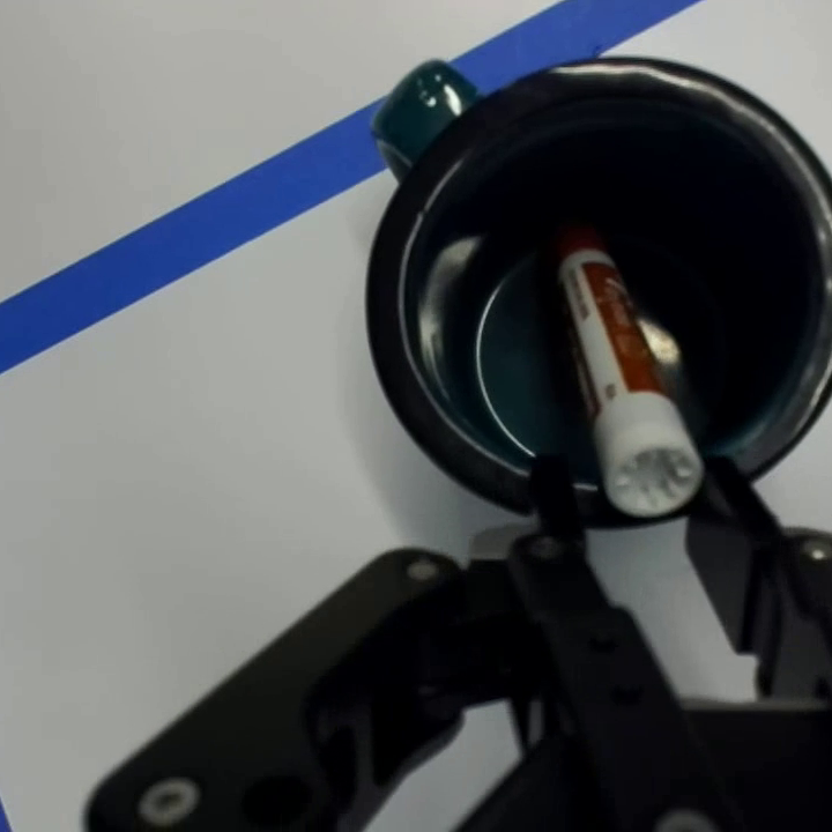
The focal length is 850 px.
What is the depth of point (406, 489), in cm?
27.1
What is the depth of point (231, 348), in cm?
28.4
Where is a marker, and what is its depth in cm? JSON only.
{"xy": [617, 334], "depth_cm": 18.9}
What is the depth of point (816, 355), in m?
0.168
